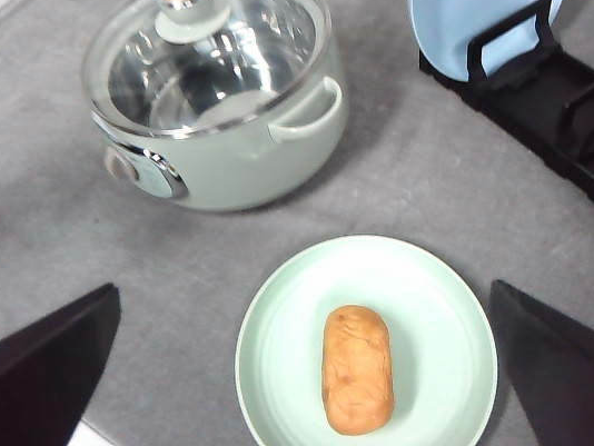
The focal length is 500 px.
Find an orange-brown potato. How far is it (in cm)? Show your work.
Pixel: (357, 387)
Edge pixels: (323, 369), (390, 369)
Span in pixels = 390 - 323 = 67 px
Actual span ≈ 5.0 cm
Distance from the camera = focal length · actual span / span in pixels = 500 · 5.0 / 67 = 37.3 cm
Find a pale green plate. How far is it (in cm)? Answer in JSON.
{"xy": [444, 357], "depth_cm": 39.7}
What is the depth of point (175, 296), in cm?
47.5
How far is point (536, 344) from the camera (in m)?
0.099
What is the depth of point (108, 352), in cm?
10.6
